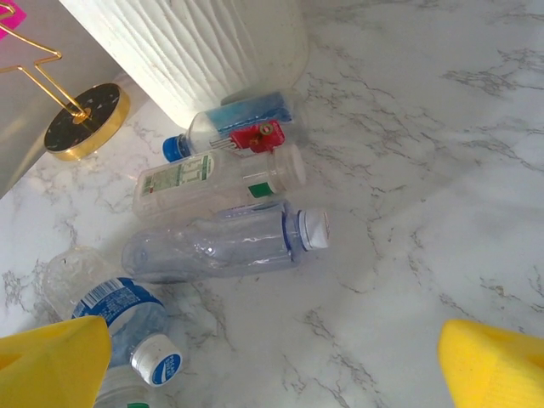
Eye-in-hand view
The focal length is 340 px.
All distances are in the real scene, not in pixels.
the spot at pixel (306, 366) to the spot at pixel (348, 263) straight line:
8.4 cm.
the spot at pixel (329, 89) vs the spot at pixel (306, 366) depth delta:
14.5 cm.
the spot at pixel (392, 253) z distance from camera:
26.0 cm.
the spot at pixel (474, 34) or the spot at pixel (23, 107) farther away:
The spot at pixel (23, 107).
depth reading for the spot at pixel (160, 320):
27.2 cm.
